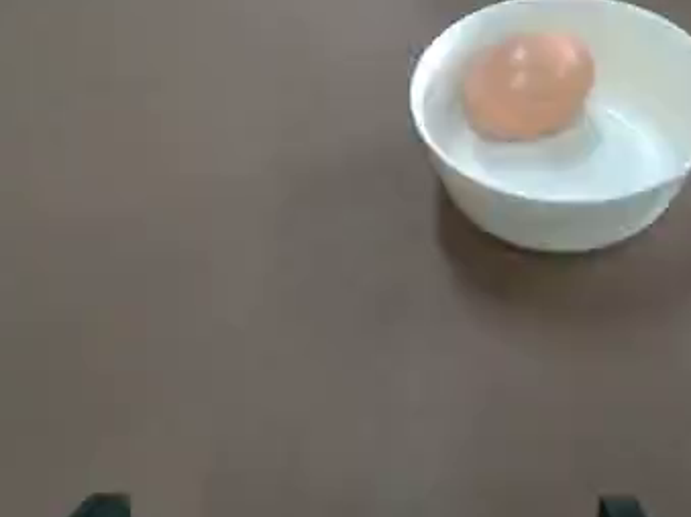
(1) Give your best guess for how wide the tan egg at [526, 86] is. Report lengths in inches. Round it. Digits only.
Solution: 2
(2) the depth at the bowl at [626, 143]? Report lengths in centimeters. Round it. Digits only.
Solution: 34
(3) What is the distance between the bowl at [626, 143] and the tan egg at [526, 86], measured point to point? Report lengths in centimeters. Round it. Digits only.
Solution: 5
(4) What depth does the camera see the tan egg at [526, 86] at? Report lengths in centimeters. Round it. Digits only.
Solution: 33
